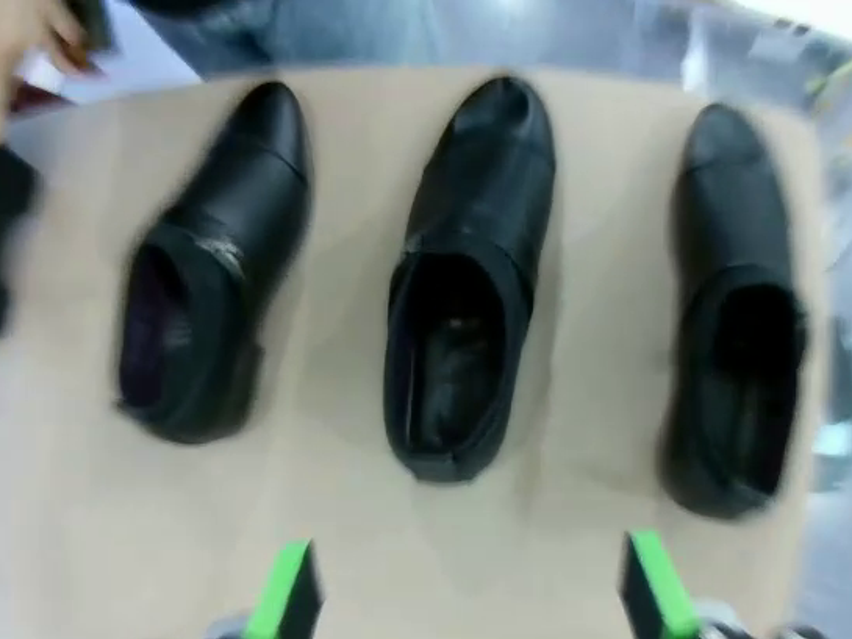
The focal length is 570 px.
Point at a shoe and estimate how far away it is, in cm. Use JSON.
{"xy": [455, 282], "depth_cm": 31.0}
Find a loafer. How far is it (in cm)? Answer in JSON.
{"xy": [744, 331], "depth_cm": 29.1}
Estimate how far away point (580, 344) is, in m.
0.36
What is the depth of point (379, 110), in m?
0.38
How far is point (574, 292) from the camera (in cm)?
35.9
